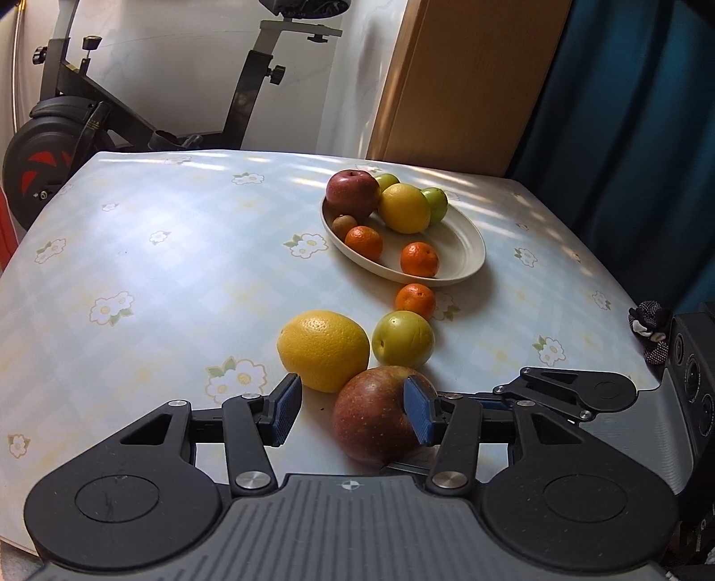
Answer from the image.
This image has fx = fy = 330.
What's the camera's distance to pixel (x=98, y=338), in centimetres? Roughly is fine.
22 centimetres.
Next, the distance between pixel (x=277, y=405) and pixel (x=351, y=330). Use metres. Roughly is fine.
0.11 metres.
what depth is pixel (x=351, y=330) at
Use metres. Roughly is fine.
0.21 metres.
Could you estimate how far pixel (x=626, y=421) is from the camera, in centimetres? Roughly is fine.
13 centimetres.
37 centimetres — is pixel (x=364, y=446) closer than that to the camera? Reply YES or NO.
YES.
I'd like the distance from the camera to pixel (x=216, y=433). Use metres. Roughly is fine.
0.09 metres.
